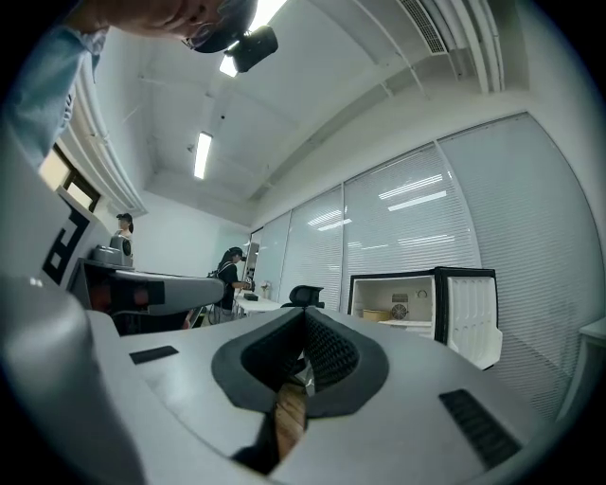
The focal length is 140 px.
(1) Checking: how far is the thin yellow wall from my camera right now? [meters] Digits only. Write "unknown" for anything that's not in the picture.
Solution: unknown
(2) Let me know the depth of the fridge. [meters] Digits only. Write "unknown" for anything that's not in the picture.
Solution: 0.60
